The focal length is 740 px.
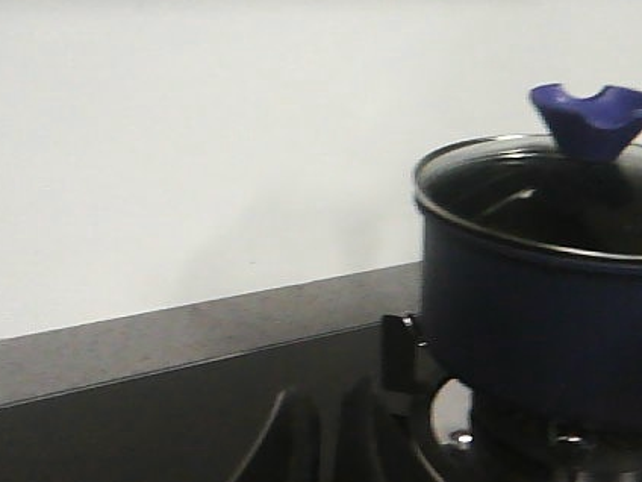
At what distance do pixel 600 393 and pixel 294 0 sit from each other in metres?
0.353

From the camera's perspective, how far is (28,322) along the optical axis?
539 mm

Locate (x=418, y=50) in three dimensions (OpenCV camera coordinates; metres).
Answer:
(0.079, -0.154, 0.601)

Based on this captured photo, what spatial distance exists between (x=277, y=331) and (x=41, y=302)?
0.556 feet

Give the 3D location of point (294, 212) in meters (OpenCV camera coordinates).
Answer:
(-0.021, -0.023, 0.602)

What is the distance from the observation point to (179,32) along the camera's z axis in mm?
513

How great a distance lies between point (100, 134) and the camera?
514 mm

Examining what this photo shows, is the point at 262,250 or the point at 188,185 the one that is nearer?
the point at 188,185

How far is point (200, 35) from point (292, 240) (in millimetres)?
179

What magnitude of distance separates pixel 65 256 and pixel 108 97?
4.61 inches

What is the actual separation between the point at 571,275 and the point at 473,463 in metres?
0.137

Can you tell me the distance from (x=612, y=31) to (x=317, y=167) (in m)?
0.314

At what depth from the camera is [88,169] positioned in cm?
51.8

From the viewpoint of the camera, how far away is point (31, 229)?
20.32 inches

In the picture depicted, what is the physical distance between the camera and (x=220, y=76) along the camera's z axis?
0.536m

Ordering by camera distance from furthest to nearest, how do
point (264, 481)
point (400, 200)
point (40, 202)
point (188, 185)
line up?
point (400, 200)
point (188, 185)
point (40, 202)
point (264, 481)

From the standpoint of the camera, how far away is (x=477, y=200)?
0.358m

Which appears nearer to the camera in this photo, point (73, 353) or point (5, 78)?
point (5, 78)

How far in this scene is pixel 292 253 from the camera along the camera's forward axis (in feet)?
2.017

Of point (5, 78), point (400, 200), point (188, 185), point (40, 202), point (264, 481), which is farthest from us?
point (400, 200)

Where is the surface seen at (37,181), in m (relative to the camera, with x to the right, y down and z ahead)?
(-0.191, -0.040, 0.507)

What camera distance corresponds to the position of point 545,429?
0.354m
